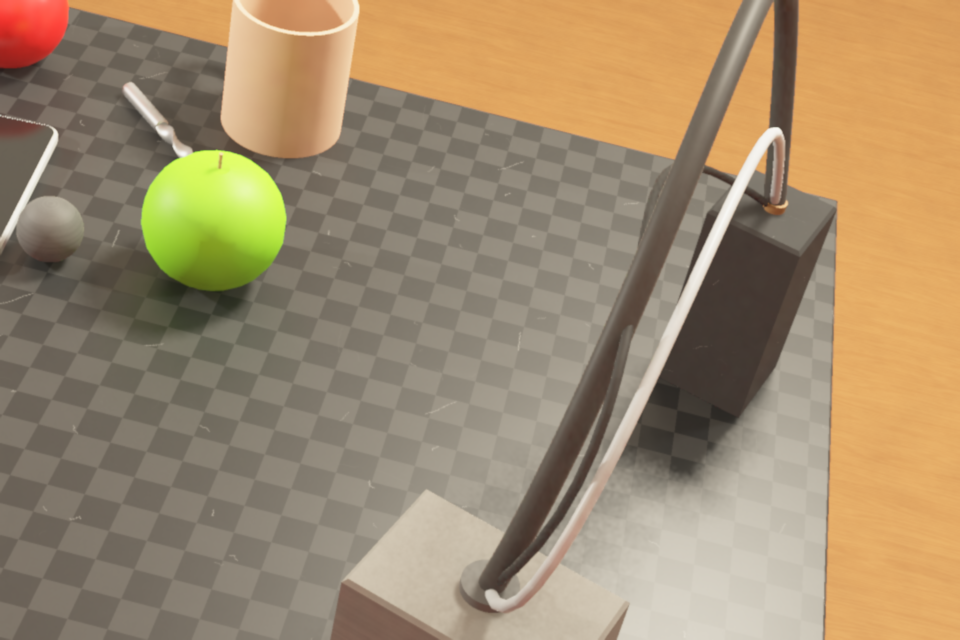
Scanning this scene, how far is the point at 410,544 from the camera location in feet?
2.620

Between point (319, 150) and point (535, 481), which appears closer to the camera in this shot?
point (535, 481)

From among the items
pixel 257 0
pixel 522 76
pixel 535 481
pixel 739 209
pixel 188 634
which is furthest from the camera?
pixel 522 76

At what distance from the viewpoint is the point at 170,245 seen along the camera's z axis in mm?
995

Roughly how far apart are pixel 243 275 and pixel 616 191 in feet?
0.970

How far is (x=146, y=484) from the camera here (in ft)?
3.000

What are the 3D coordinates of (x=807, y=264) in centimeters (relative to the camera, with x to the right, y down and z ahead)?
(18.4, -3.1, 99.4)

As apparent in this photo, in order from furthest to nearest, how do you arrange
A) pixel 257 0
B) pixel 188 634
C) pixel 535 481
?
pixel 257 0, pixel 188 634, pixel 535 481

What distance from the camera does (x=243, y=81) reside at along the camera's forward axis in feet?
3.688

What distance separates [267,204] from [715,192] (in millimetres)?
349

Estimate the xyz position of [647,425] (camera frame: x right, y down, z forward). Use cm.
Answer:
(9.7, 6.1, 101.8)

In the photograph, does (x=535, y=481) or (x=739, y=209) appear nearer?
(x=535, y=481)

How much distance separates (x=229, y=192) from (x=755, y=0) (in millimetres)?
340

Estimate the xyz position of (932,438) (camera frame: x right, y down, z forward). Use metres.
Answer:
(0.529, 0.138, 2.062)

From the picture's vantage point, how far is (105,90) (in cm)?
117.2

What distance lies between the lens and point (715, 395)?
1034mm

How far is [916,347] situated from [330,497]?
1.403 metres

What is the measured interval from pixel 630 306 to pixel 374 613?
181 mm

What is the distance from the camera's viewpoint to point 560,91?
2.487 m

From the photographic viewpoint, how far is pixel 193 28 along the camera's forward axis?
8.005 feet

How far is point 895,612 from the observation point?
1840 mm

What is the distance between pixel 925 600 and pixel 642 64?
1.011 m
